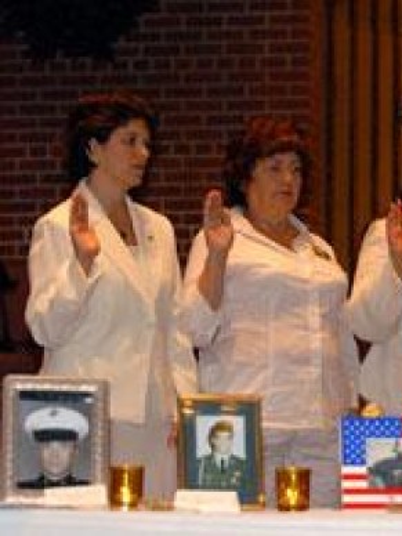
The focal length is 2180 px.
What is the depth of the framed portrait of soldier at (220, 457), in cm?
400.8
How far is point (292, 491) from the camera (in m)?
3.842
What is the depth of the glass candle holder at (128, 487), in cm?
380.1
